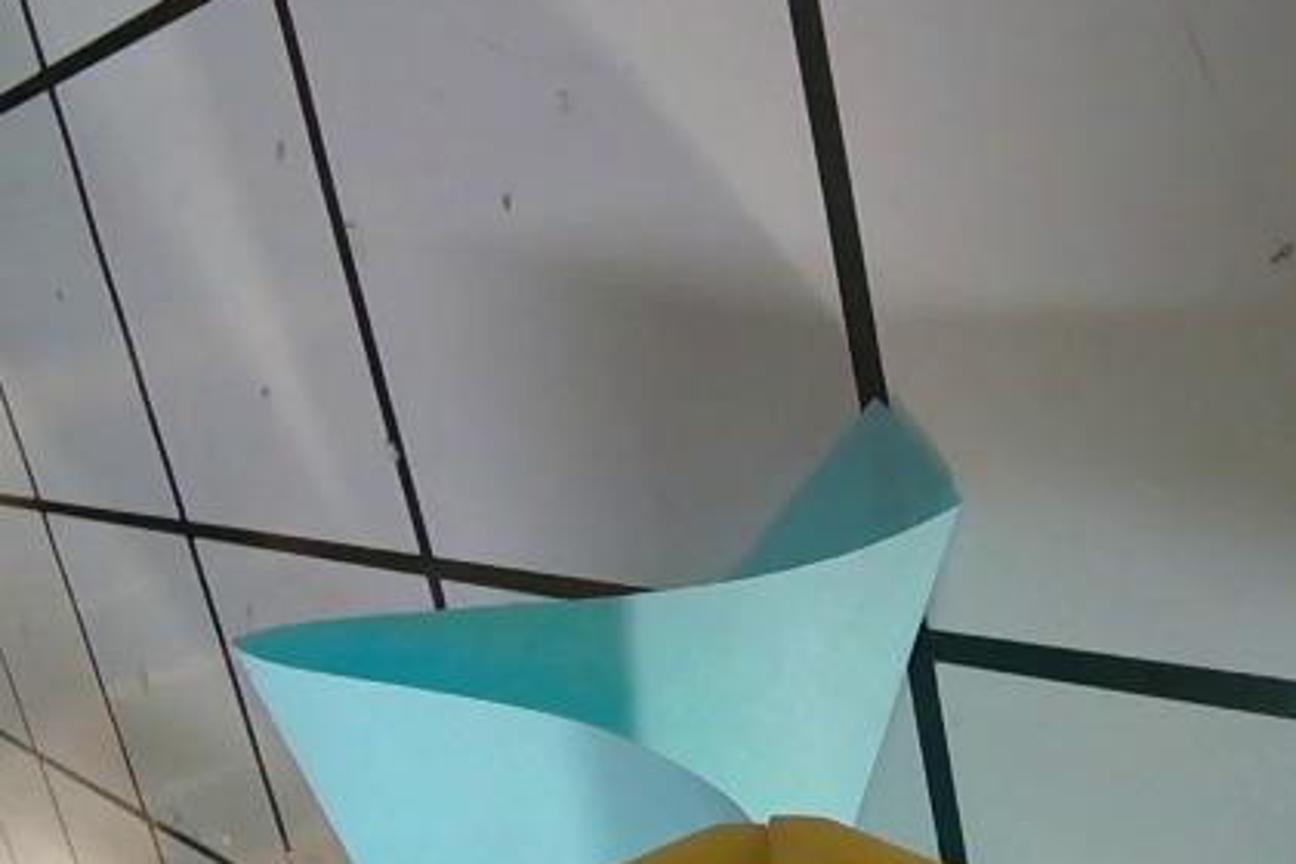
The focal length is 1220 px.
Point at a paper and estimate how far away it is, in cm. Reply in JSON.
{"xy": [498, 751], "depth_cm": 12.1}
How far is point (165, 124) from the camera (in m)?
0.224
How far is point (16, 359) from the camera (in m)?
0.319
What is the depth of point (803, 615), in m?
0.123
